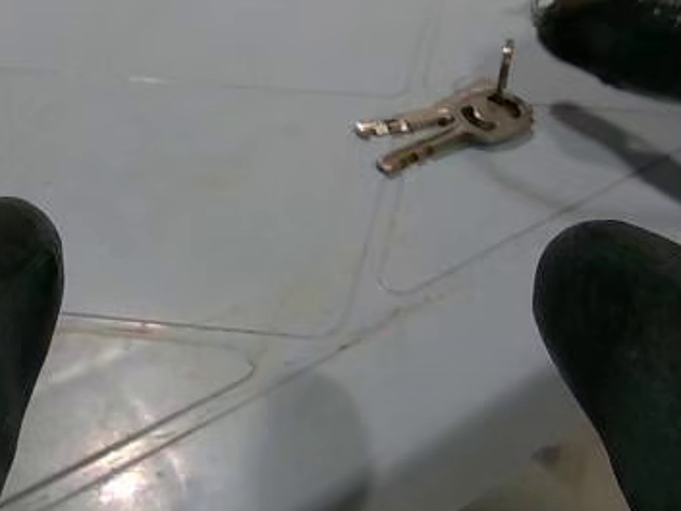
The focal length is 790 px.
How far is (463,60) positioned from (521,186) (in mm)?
72

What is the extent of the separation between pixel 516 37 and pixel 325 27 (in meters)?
0.071

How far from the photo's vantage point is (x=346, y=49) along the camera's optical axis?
11.19 inches

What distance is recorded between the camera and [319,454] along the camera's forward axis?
0.155 metres

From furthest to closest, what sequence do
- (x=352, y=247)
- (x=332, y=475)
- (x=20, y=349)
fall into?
1. (x=352, y=247)
2. (x=332, y=475)
3. (x=20, y=349)

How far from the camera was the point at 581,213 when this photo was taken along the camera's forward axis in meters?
0.217

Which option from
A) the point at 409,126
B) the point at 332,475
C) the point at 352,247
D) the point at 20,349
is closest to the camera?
the point at 20,349

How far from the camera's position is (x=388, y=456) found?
0.513 ft

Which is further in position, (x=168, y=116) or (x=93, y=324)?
(x=168, y=116)

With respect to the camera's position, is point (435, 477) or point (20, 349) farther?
point (435, 477)

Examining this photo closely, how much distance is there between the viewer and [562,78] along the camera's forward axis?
27.1 cm

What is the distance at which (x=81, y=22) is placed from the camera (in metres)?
0.295

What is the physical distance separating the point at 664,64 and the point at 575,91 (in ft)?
0.090

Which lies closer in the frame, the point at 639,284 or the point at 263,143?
the point at 639,284

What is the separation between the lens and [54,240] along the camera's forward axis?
9.5cm

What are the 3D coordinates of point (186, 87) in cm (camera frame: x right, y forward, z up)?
(-5.1, 25.7, 5.7)

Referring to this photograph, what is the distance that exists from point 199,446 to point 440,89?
154 mm

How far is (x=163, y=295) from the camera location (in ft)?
0.601

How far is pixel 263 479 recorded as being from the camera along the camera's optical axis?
15.0 centimetres

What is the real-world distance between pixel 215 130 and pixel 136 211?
4.5 cm

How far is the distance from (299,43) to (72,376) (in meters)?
0.167

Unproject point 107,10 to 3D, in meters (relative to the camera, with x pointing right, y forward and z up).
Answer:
(-0.094, 0.304, 0.100)

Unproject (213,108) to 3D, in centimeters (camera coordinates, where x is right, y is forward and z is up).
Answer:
(-4.1, 24.8, 4.7)
